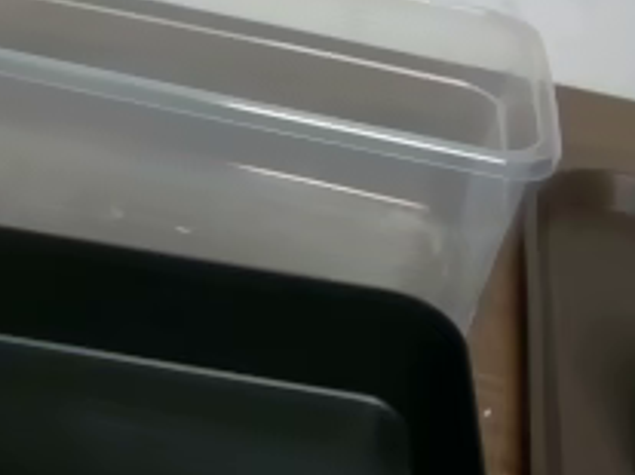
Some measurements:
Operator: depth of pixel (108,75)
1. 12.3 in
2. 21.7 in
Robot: 1. 12.3 in
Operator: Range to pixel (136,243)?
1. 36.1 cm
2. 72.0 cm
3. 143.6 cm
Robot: 1. 36.1 cm
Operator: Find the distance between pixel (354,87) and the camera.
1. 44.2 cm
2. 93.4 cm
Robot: 1. 44.2 cm
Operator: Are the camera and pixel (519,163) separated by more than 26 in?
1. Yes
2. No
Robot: 2. No
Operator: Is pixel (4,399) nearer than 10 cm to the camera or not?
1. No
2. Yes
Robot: 1. No
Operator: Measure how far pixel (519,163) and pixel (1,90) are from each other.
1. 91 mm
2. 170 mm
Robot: 2. 170 mm
